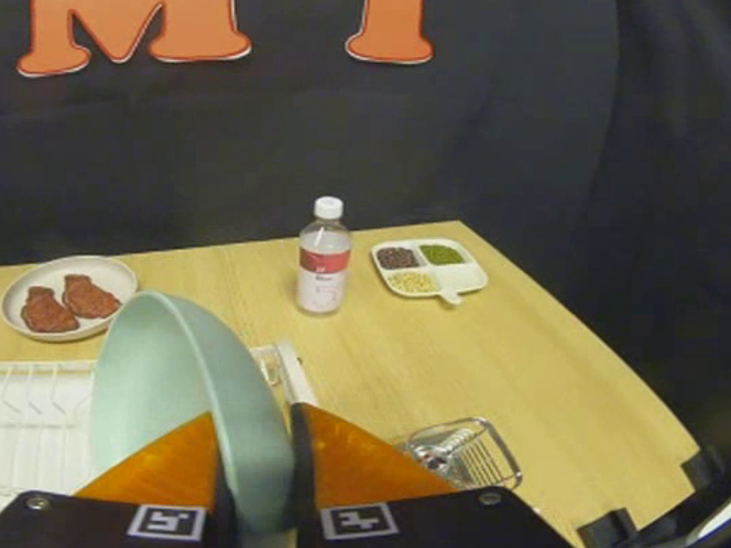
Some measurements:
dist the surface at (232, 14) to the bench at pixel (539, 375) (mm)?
685 millimeters.
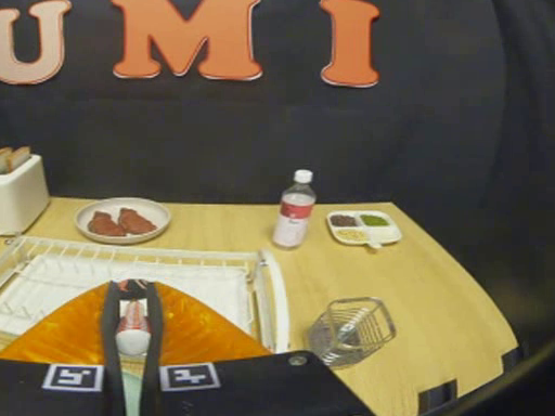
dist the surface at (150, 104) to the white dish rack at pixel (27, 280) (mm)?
539 millimeters.
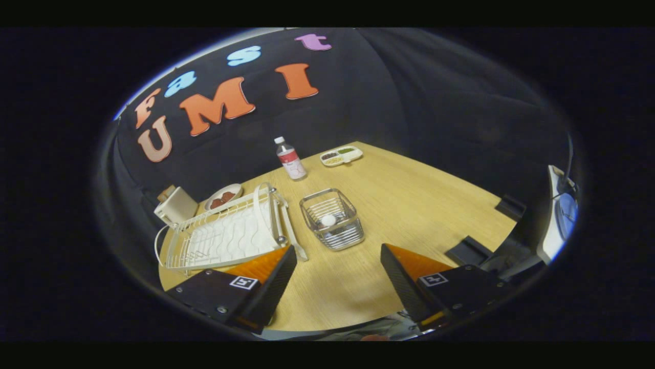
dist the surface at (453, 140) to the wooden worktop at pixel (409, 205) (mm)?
495 millimeters.
